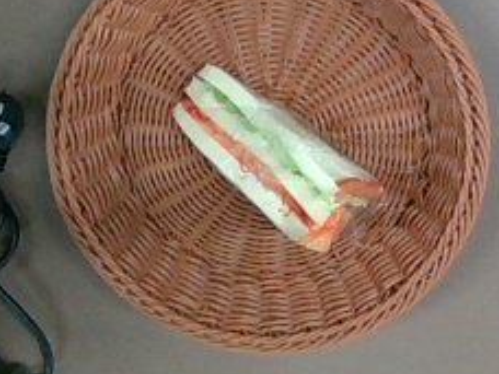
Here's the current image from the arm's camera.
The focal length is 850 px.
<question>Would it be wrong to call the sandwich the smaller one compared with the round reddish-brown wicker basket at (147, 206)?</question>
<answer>no</answer>
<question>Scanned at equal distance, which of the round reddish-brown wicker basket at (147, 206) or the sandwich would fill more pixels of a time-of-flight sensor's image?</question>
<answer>the round reddish-brown wicker basket</answer>
